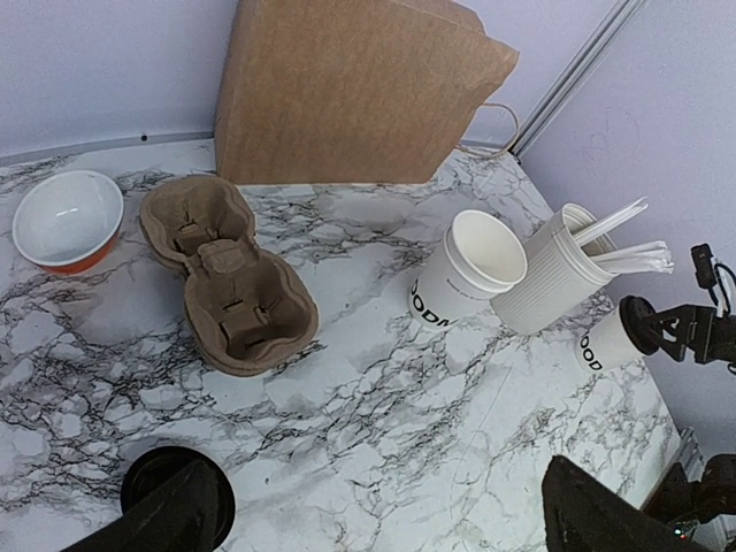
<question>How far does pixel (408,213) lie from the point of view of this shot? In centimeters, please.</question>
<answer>The camera sees pixel (408,213) at a depth of 53.6 centimeters.</answer>
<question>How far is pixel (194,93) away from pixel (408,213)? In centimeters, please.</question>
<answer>A string stretched from pixel (194,93) to pixel (408,213) would measure 34.0 centimeters.</answer>
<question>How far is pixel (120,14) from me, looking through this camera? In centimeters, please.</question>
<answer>Measured from the camera, pixel (120,14) is 29.4 centimeters away.</answer>
